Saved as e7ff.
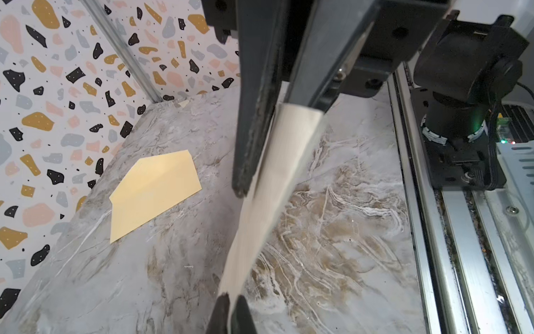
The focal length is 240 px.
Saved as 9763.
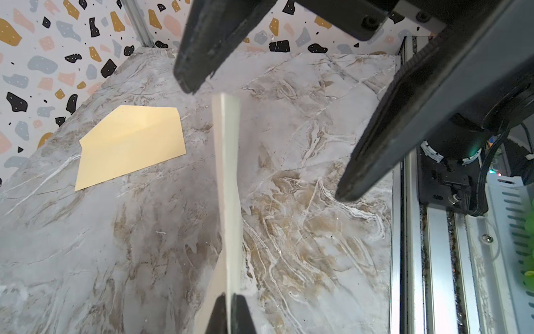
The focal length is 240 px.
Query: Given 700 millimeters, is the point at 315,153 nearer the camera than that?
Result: Yes.
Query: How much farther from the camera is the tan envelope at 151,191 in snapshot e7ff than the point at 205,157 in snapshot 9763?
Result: 83 millimeters.
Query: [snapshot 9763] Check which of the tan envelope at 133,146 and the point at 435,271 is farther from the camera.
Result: The tan envelope at 133,146.
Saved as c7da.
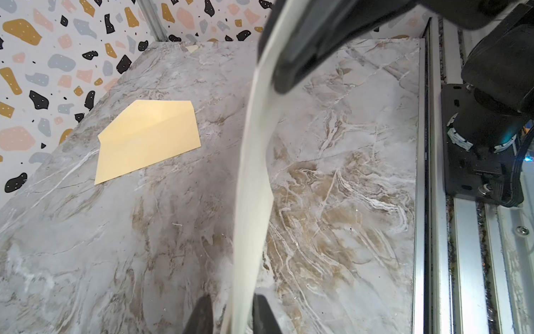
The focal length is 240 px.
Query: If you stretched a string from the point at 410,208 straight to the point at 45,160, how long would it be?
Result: Roughly 727 millimeters.
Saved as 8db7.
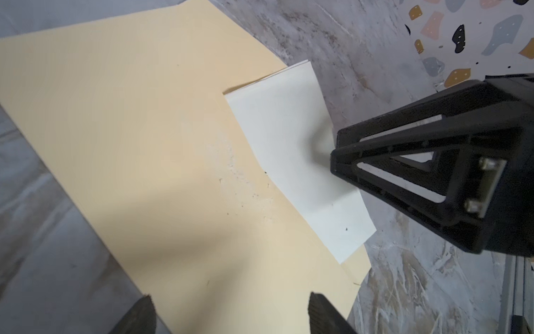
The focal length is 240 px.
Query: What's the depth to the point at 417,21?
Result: Roughly 539 millimeters.
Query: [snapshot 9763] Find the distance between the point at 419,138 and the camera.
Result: Roughly 76 millimeters.
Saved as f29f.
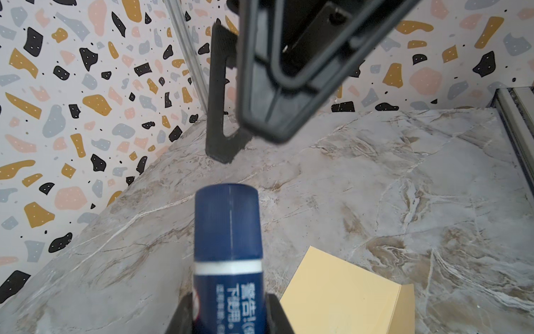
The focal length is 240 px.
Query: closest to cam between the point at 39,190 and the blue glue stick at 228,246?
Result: The blue glue stick at 228,246.
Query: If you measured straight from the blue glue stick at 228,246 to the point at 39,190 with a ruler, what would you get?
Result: Roughly 553 millimeters.
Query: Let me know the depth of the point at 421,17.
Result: Roughly 529 millimeters.
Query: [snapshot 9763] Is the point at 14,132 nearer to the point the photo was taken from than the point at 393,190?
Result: No.
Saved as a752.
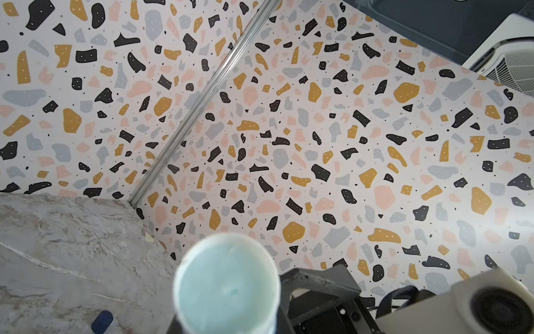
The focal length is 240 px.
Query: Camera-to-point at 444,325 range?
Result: Roughly 150 millimeters.
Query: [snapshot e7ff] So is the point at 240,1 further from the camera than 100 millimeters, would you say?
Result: No.
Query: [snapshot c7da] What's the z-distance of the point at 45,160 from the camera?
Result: Roughly 495 millimeters.
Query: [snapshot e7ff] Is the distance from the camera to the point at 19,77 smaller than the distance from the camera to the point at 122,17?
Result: Yes.
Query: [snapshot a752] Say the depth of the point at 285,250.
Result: Roughly 714 millimeters.
